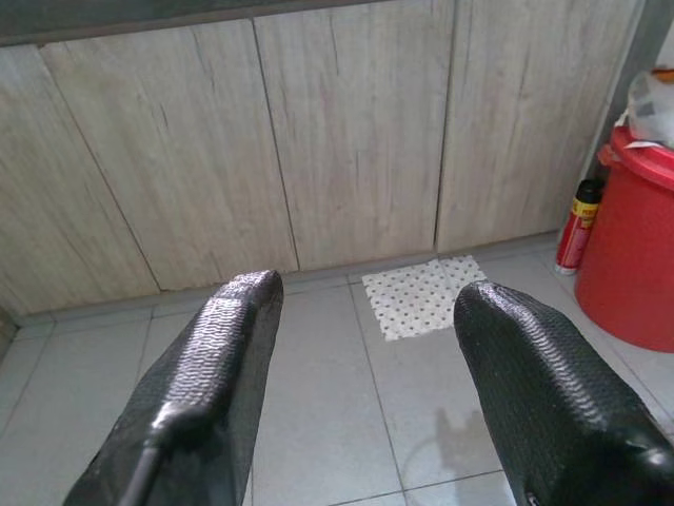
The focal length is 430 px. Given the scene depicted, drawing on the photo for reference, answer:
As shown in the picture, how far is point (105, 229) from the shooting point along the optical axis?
1.063m

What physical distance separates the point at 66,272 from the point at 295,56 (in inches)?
32.78

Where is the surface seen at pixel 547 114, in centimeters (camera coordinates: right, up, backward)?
(49.0, 32.9, -101.4)

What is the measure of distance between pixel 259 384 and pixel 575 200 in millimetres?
1192

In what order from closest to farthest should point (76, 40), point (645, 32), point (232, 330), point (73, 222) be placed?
point (232, 330), point (76, 40), point (645, 32), point (73, 222)

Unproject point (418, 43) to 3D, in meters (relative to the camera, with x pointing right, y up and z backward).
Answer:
(0.158, 0.426, -0.870)

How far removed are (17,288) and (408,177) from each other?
108.7 cm

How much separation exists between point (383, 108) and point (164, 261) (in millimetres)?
702

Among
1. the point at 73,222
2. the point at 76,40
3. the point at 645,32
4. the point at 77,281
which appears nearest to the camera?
the point at 76,40

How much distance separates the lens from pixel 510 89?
0.960 m

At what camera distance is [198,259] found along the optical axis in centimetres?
117.2

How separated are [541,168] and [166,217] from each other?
97.3cm

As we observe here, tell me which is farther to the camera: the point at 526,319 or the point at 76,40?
the point at 76,40

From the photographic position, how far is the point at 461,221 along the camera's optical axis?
1204mm

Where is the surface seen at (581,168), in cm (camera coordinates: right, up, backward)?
(64.2, 22.5, -113.7)

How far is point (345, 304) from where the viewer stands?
1174 millimetres

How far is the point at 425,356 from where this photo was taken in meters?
1.027

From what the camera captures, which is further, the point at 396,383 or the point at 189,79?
the point at 396,383

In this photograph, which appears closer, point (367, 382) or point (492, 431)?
point (492, 431)

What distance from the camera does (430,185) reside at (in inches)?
43.57

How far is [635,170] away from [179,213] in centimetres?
101.1

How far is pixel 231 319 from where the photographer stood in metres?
0.071

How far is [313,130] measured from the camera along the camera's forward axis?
37.92 inches
